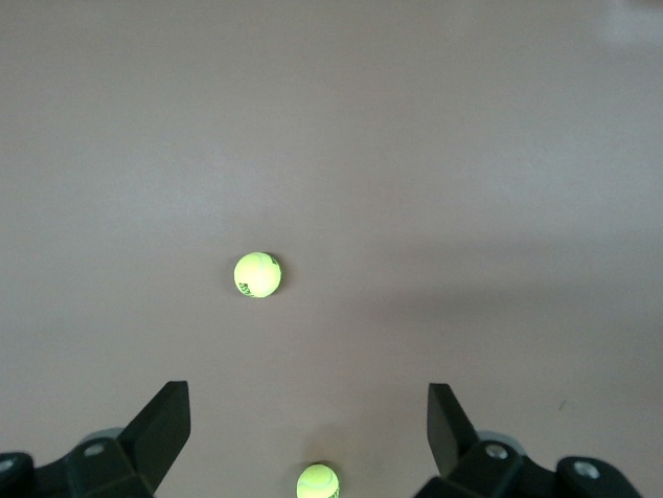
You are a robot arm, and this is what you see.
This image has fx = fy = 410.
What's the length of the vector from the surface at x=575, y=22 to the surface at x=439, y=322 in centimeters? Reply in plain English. I get 50.7 centimeters.
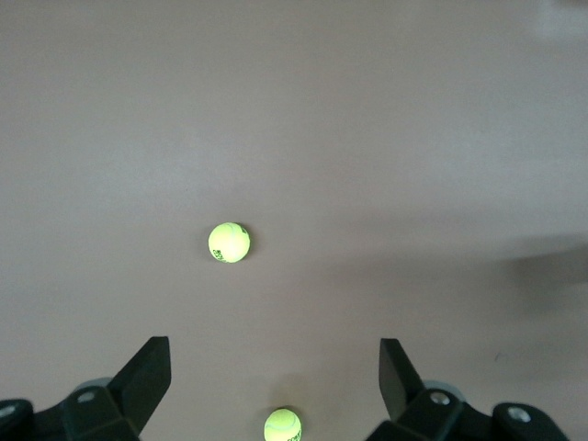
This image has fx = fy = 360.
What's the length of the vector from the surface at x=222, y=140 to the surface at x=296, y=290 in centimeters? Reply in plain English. I get 29.8 centimeters.
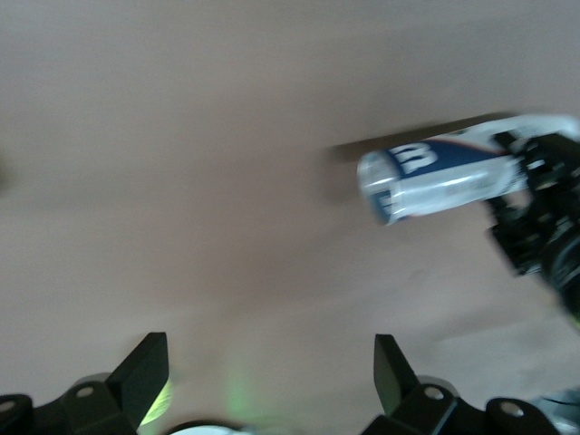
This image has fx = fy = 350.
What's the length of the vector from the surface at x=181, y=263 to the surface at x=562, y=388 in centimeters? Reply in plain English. I get 95.0 centimeters.
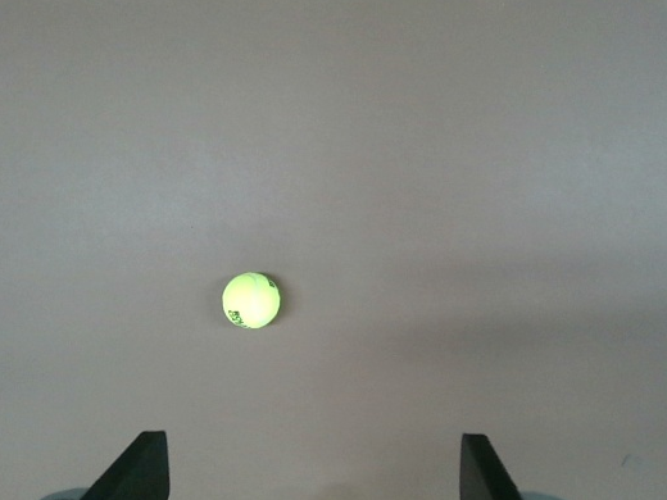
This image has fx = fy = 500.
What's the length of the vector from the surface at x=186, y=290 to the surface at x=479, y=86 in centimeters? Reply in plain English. I get 45.1 centimeters.
